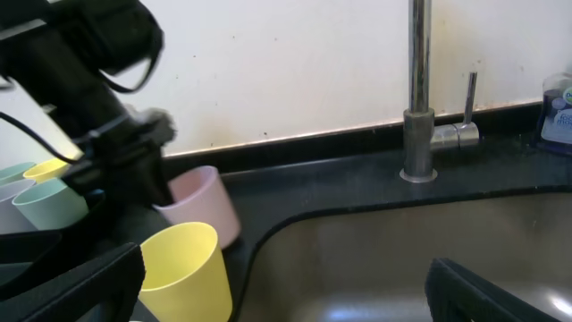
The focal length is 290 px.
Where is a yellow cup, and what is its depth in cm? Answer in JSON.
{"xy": [185, 290], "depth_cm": 21.8}
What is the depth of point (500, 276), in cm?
40.6
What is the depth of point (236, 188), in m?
0.483
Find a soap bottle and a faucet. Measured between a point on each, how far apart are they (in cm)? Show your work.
Soap bottle: pixel (552, 137), depth ≈ 40.7 cm
Faucet: pixel (427, 139), depth ≈ 37.9 cm
Difference across the image ≈ 19.0 cm
Depth difference = 40.7 − 37.9 = 2.8 cm
Total distance = √(difference across the image² + depth difference²) = √(19.0² + 2.8²) = 19.2 cm
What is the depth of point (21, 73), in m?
0.225
